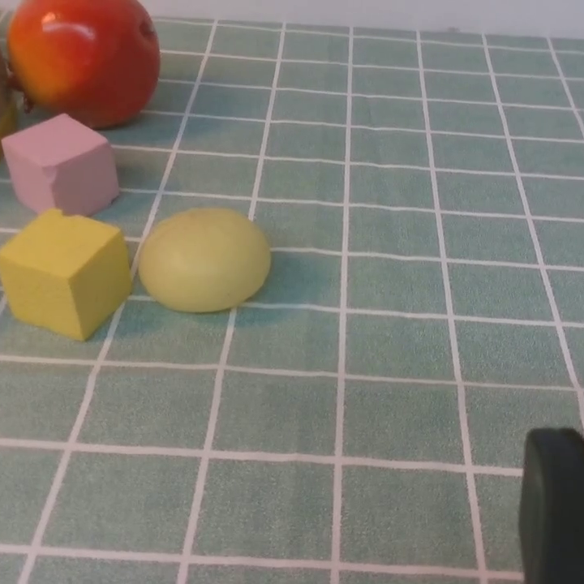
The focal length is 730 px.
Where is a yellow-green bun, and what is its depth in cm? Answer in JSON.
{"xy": [206, 256], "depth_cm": 30.1}
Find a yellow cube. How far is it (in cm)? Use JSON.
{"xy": [62, 262], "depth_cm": 28.7}
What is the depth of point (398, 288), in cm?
34.4
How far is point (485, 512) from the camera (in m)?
0.258
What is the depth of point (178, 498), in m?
0.254
